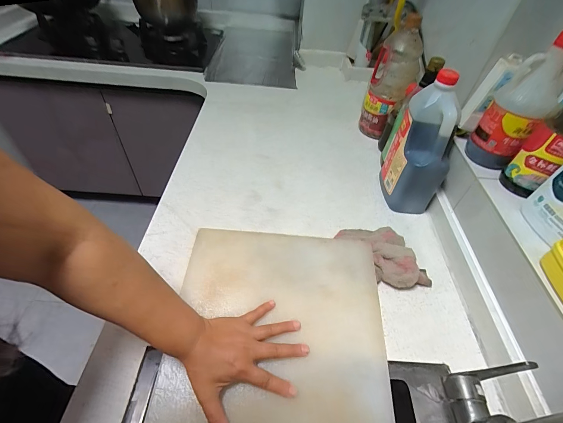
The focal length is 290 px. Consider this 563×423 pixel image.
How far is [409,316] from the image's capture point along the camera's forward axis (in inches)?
18.81

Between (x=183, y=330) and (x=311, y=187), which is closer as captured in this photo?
(x=183, y=330)

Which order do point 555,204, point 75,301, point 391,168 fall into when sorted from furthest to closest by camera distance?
point 391,168 → point 555,204 → point 75,301

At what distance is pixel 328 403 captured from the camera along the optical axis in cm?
38.5

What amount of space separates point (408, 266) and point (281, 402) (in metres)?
0.288

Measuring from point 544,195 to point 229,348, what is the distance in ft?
1.652

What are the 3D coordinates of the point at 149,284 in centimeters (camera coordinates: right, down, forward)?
(-15.1, 8.3, 33.1)

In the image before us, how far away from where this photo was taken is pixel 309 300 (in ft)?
1.497

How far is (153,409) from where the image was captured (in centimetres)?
36.9

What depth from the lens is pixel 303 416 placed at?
1.238 ft

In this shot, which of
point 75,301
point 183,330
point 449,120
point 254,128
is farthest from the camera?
point 254,128

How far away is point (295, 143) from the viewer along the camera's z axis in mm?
757

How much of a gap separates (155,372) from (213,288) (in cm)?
13.1

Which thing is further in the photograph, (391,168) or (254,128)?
(254,128)

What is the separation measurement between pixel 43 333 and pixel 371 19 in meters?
1.647

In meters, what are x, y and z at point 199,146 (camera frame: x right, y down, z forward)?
(-0.215, -0.169, 0.748)

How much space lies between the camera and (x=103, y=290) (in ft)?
0.961

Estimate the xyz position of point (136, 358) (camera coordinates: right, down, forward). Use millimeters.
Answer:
(-201, 203, 404)

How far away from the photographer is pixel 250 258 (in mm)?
487

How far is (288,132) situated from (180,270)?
0.474 meters

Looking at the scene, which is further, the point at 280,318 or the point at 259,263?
the point at 259,263

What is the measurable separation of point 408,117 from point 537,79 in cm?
19.2

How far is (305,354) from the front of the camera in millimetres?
405
